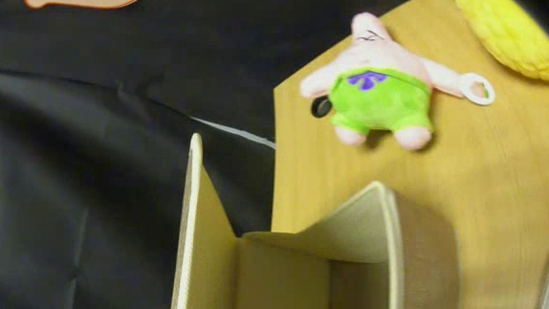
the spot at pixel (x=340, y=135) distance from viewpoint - 42.4 cm.
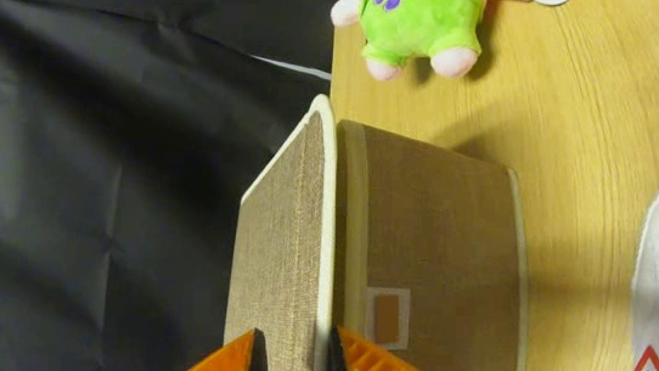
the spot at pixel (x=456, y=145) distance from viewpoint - 39.1 cm.
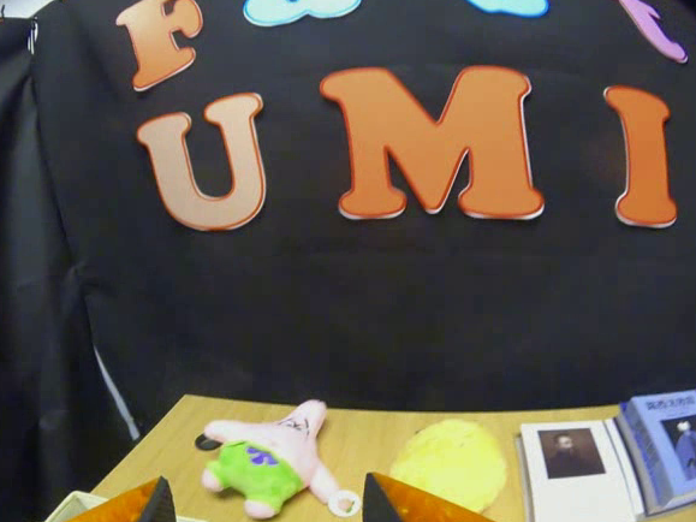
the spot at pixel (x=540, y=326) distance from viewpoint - 64.6 cm.
